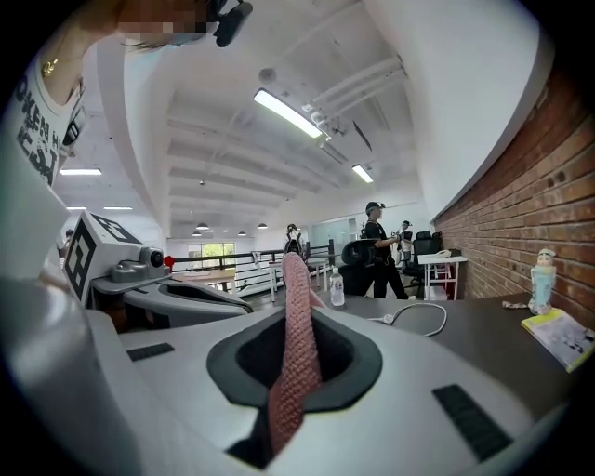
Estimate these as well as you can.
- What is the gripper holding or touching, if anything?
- A long, pink, textured object, apparently
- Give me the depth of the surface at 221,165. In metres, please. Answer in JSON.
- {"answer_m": 3.32}
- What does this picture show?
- A wide-angle view from a gripper shows a pink textured object in front, a dark table with a figurine and a booklet by a brick wall, and people in a large white room behind.
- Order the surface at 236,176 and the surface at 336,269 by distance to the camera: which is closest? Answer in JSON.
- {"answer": "surface at 336,269"}
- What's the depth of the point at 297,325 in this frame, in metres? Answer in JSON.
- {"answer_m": 0.08}
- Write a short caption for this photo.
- Fisheye view of a workspace with a brick wall
